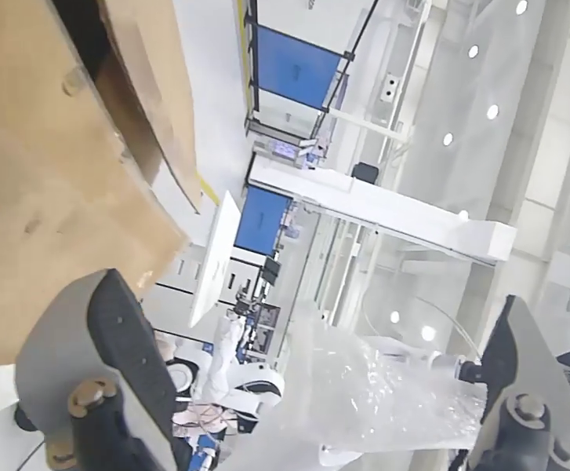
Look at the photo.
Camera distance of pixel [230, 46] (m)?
3.77
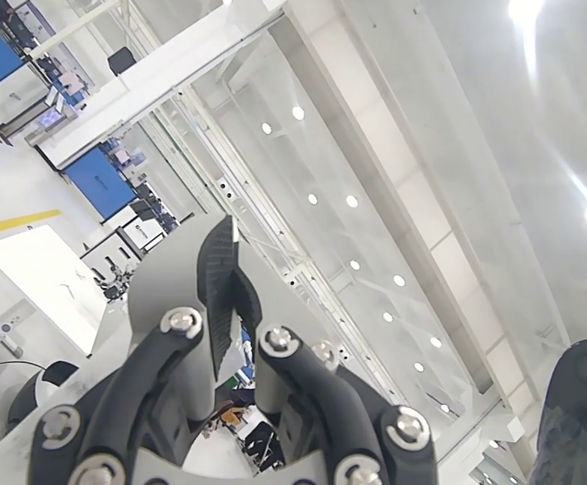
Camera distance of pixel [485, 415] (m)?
9.49
